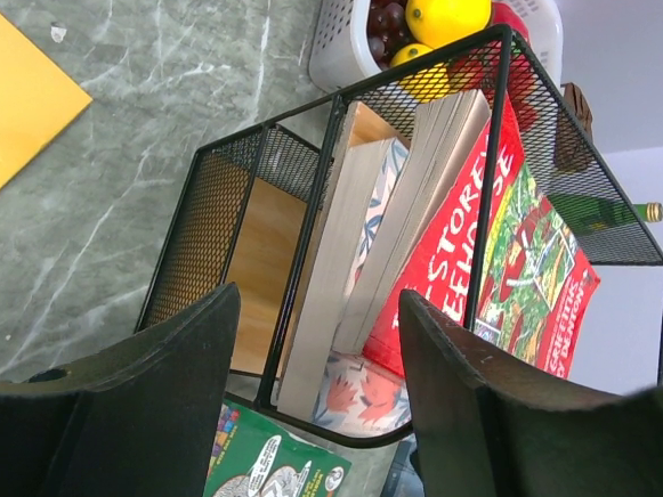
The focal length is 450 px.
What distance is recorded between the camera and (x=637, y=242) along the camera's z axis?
312mm

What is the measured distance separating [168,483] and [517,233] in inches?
8.05

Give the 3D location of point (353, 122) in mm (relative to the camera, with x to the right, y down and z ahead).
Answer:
(10, -57, 201)

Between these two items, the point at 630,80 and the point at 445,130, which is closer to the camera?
the point at 445,130

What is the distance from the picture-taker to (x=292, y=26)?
1.327ft

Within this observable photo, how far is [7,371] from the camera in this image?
26.3 cm

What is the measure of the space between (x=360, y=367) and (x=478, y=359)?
0.354 ft

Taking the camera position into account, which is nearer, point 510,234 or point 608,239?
point 510,234

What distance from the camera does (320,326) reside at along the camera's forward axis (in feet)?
0.60

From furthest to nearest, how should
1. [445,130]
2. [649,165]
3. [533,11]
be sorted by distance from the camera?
[649,165] > [533,11] > [445,130]

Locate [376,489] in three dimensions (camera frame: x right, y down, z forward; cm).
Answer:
(4.8, 26.2, 48.4)

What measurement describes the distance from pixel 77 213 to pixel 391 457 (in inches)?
16.05

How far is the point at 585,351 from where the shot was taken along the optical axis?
75.8cm

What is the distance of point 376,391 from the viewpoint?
0.20m

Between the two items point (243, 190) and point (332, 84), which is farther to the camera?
point (332, 84)

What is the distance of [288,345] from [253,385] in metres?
0.20

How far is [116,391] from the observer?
6.9 cm

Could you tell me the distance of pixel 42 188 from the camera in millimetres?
274

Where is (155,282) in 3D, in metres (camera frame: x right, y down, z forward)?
(-0.124, 0.024, 0.315)

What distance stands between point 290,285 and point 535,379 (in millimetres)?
135

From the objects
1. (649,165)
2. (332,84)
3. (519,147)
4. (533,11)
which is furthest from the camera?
(649,165)

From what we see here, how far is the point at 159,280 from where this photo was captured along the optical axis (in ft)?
1.03

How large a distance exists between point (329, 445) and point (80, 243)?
29.1 cm
